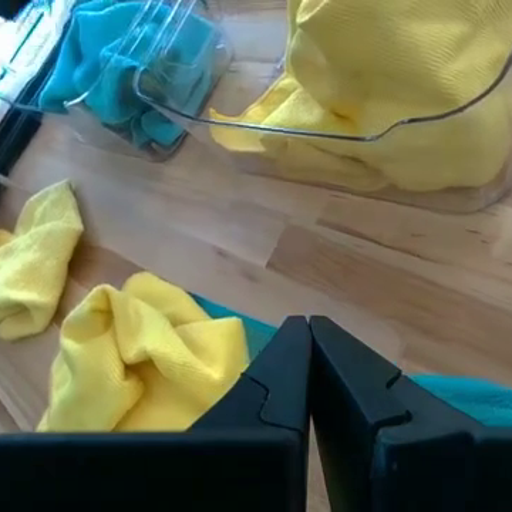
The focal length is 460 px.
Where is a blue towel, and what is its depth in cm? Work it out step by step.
Location: (115, 34)
Edges: (65, 40), (205, 96)
Size in the image = sqrt((205 - 65)**2 + (96 - 40)**2) = 151 px
True size ~ 14.2 cm
Distance from the camera = focal length * true size / size in the image = 460 * 14.2 / 151 = 43.3 cm
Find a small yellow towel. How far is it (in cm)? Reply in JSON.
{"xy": [394, 59], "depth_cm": 23.1}
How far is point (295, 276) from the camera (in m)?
0.328
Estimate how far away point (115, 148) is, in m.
0.518
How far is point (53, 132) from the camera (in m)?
0.615
